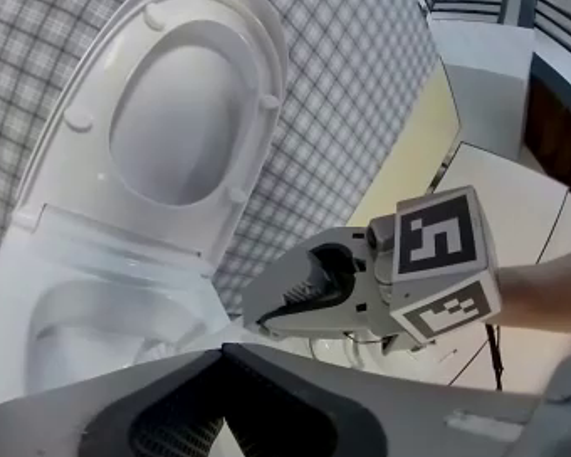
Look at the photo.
Question: In three-dimensional space, how far apart are the bowl at <62, 323> and the surface at <188, 311>?
Answer: Approximately 0.203 m

Question: I need to know which is nearer the camera, the bowl at <62, 323> or the surface at <351, 346>.
Answer: The bowl at <62, 323>

Question: depth from camera for the surface at <192, 76>
Answer: Approximately 0.383 m

Question: Straight-line distance, the surface at <351, 346> to the surface at <101, 141>?
Answer: Approximately 1.421 m

